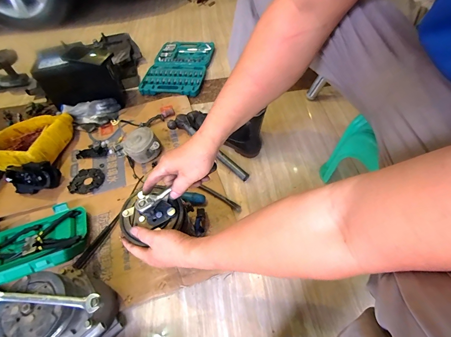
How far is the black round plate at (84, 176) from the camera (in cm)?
75.5
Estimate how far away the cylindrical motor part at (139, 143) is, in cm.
79.2
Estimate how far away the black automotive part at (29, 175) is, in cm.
72.6
